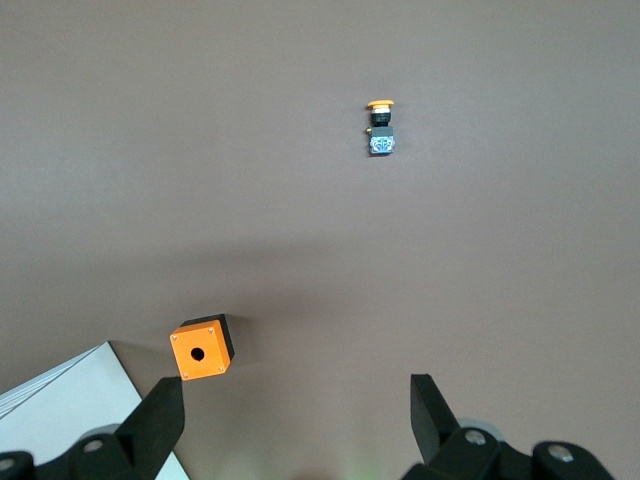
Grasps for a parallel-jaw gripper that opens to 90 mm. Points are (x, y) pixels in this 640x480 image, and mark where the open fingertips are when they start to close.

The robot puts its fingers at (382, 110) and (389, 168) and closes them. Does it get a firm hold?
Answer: No

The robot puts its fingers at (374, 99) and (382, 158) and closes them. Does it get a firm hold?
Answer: Yes

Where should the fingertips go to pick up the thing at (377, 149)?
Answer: [[362, 129], [396, 128]]

